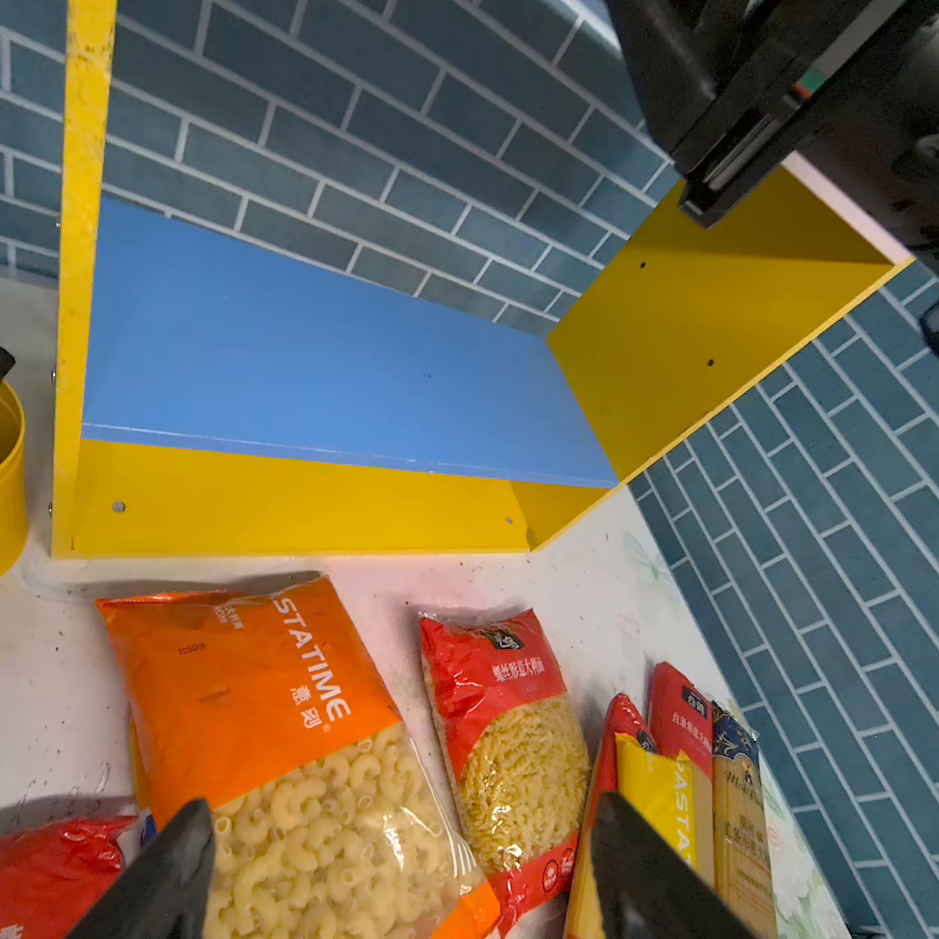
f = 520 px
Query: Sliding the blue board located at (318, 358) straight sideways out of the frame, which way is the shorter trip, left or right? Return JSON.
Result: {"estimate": "left"}
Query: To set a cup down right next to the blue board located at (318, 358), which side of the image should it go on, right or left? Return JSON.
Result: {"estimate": "left"}
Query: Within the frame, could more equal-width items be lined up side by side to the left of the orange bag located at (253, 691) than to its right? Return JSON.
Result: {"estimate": "no"}
